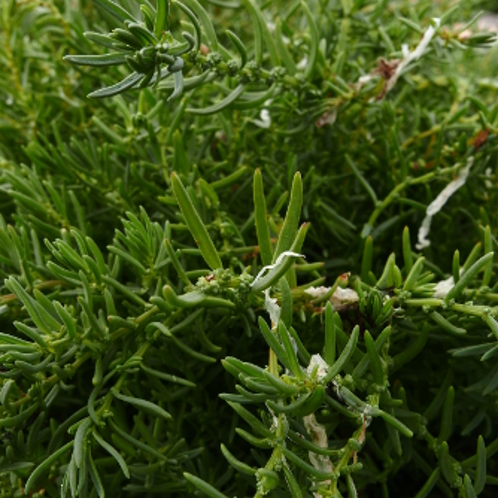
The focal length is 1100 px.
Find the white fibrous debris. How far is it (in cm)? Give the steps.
Location: (442, 203)
Endpoints: (416, 246), (471, 157)
Apparent span = sqrt((471 - 416)^2 + (246 - 157)^2) = 105 px
Physical span ≈ 3.5 cm
Depth = focal length * physical span / apparent span = 1100 * 3.5 / 105 = 36.7 cm
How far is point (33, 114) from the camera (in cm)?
42.4
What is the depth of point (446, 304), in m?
0.313
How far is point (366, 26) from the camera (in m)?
0.421
